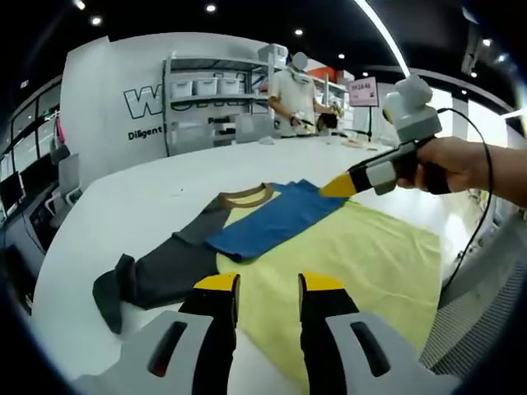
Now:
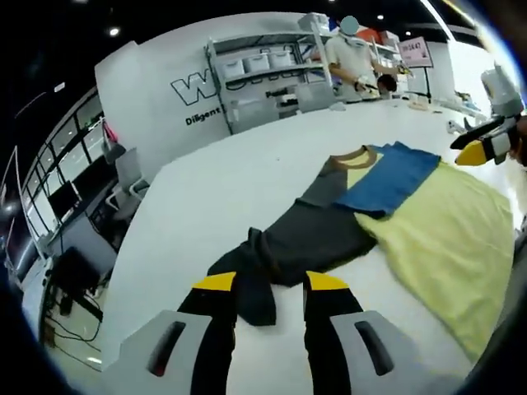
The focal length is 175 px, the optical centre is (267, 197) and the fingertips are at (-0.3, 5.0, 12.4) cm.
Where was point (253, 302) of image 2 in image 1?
[106, 314]
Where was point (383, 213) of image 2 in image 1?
[240, 257]
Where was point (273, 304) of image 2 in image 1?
[120, 320]
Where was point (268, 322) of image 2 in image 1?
[116, 331]
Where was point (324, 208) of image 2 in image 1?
[194, 246]
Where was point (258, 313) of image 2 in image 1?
[112, 323]
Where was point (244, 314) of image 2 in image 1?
[107, 322]
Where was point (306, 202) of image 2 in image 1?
[180, 238]
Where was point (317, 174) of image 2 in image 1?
[202, 210]
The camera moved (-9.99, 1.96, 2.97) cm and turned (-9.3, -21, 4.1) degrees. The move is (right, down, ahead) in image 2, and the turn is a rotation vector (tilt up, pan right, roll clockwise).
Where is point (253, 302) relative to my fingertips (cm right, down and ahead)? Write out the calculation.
In image 1: (106, 314)
Lens distortion: too large to triangulate
Depth ≈ 14.6 cm
Right of the camera ≈ -1.4 cm
Down from the camera ≈ 10.1 cm
Offset = (right, down, depth) - fingertips = (-1.4, 10.1, 14.6) - (-0.3, 5.0, 12.4) = (-1.1, 5.1, 2.2) cm
Would the fingertips close on that exact spot? no
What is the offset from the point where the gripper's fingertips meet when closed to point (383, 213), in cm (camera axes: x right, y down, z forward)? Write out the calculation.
In image 1: (240, 257)
Lens distortion: too large to triangulate
Depth ≈ 19.4 cm
Right of the camera ≈ 15.3 cm
Down from the camera ≈ 2.2 cm
Offset = (right, down, depth) - fingertips = (15.3, 2.2, 19.4) - (-0.3, 5.0, 12.4) = (15.6, -2.8, 7.0) cm
Would the fingertips close on that exact spot? no
